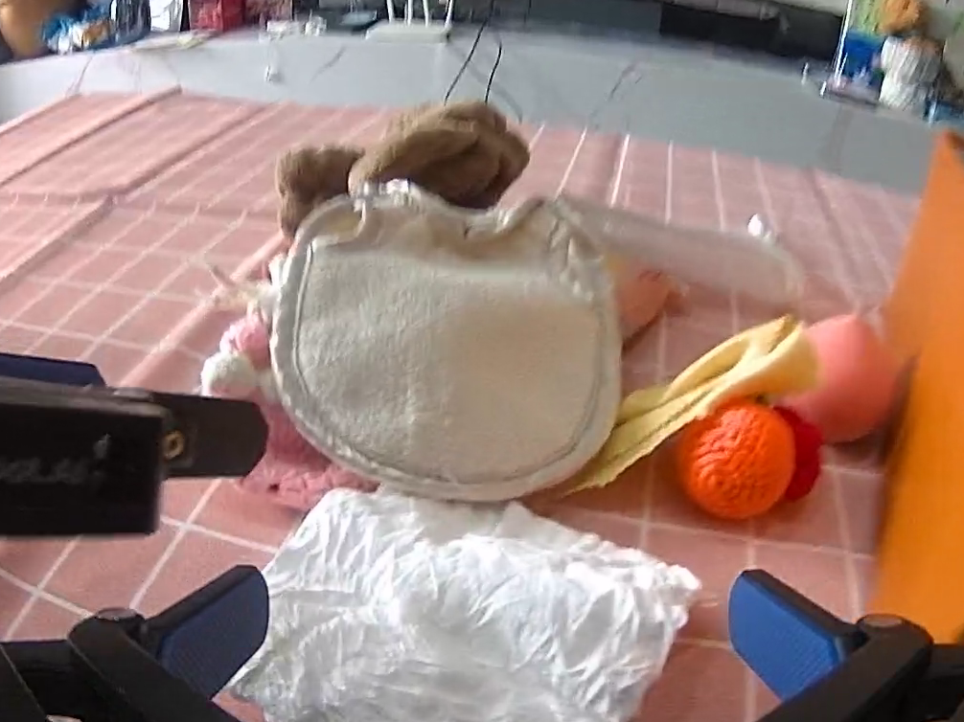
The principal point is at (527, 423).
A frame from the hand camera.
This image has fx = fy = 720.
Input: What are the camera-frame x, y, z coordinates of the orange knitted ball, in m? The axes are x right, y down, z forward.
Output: (0.077, 0.015, 0.225)
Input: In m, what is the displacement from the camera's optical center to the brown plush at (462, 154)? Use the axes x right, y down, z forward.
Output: (-0.021, -0.128, 0.347)
